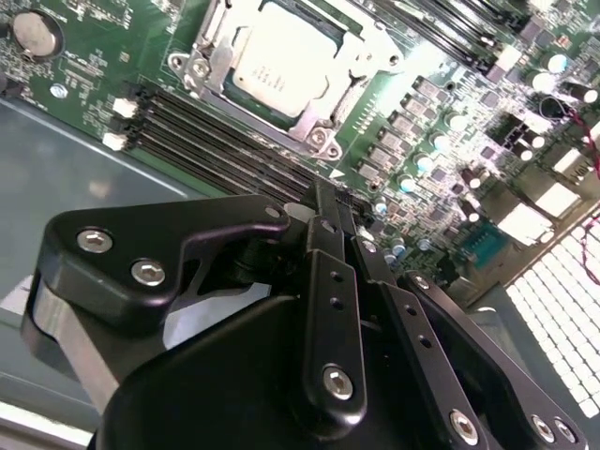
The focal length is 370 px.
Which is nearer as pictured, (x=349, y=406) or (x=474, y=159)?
(x=349, y=406)

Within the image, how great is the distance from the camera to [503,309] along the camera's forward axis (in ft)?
0.650

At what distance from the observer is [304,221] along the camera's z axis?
12.6 centimetres

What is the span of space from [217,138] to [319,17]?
82 millimetres

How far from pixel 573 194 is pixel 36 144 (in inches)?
11.28

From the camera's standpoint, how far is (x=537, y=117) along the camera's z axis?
0.192 m

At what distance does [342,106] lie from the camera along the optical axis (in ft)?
0.627

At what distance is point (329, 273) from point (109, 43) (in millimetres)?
174

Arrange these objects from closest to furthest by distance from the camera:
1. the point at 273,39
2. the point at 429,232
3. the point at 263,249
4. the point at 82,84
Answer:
1. the point at 263,249
2. the point at 273,39
3. the point at 82,84
4. the point at 429,232

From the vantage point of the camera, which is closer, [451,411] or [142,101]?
[451,411]

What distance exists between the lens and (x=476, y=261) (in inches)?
9.03

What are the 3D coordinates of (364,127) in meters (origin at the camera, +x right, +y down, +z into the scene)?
(0.035, -0.052, 0.200)

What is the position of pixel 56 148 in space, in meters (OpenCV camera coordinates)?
(-0.136, -0.042, 0.206)

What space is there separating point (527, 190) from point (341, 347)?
0.173 metres

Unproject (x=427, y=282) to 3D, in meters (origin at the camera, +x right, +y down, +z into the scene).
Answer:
(0.042, 0.020, 0.122)

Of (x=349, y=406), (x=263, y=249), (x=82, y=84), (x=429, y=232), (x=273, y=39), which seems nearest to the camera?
(x=349, y=406)

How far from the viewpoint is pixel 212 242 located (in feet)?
0.302

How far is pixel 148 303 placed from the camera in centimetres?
6.6

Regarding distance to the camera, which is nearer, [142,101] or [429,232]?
[142,101]

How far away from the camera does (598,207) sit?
176 millimetres

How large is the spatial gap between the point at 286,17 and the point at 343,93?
0.145 feet

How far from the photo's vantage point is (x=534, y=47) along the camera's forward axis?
0.577 feet

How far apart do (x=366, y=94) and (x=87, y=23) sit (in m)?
0.144
